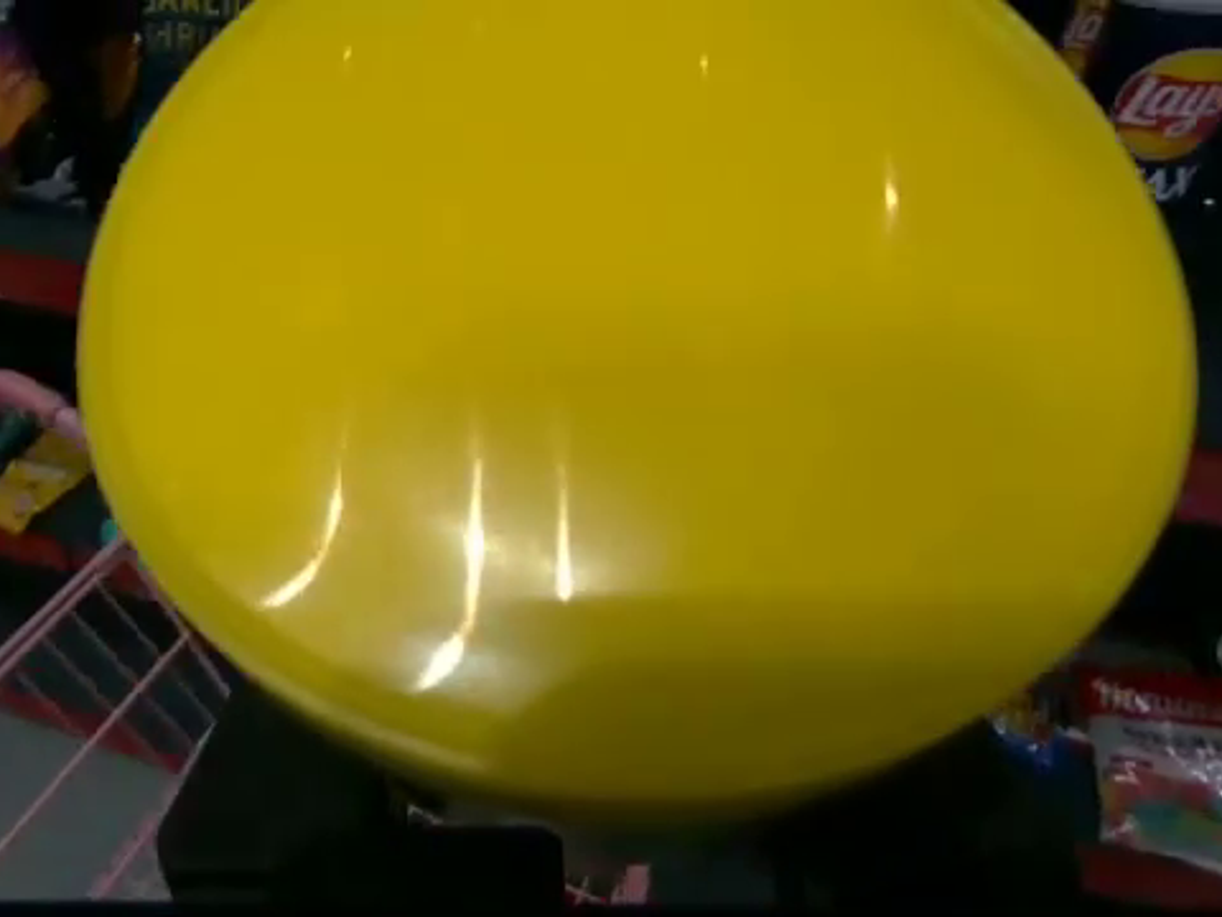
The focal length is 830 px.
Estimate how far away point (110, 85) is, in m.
0.809
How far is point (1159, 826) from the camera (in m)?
0.681
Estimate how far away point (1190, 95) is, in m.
0.414
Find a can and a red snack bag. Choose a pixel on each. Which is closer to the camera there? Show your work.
Can: at (1157, 52), depth ≈ 41.0 cm
Red snack bag: at (1169, 727), depth ≈ 71.5 cm
Depths: 41.0 < 71.5
Closer to the camera: can
